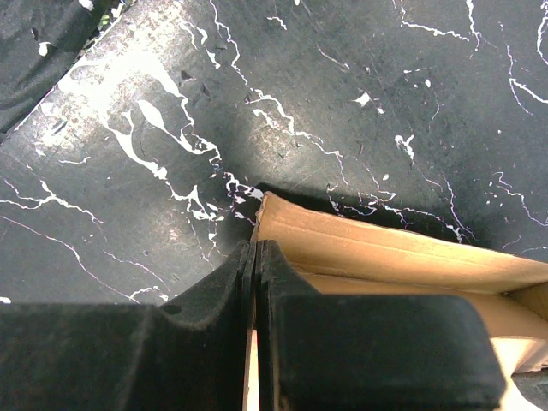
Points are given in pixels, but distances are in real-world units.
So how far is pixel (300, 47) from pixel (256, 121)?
~3.8 cm
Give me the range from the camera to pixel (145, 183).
Estimated at 16.2 cm.
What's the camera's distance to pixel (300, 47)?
It's about 15.2 cm away.
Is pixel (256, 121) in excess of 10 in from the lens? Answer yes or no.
No.
